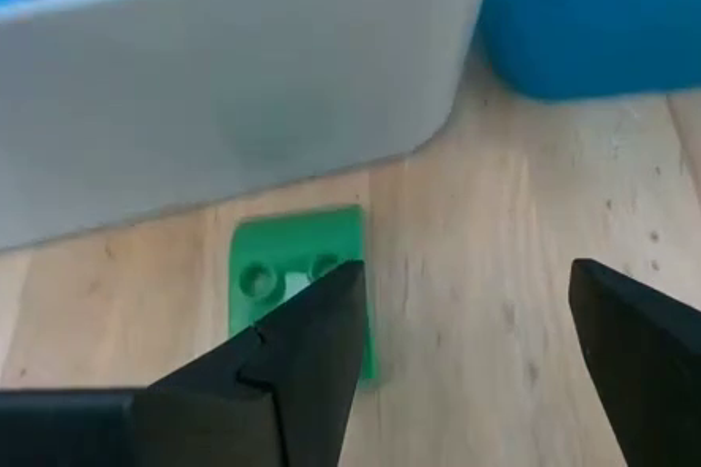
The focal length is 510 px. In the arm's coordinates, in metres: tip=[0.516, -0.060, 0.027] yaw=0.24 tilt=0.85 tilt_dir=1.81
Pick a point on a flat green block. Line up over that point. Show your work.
Flat green block: pixel (287, 274)
Spot straight below the gripper: (456, 309)
Gap right in the picture ~ -0.042 m
Gap up in the picture ~ 0.005 m
Picture right, in the arm's axes = (cos(yaw), sin(yaw)) = (cos(0.24), sin(0.24)) = (0.971, 0.238)
Picture up, in the arm's axes = (-sin(yaw), cos(yaw)) = (-0.238, 0.971)
Move = gap right * picture right + gap up * picture up = -0.042 * (0.971, 0.238) + 0.005 * (-0.238, 0.971) = (-0.042, -0.005) m
New position = tip + move = (0.516, -0.060) + (-0.042, -0.005) = (0.474, -0.065) m
Distance to move = sqrt((-0.042)**2 + (-0.005)**2) = 0.042 m
Lined up already (within 0.02 m)? 0.042 >= 0.02, so no
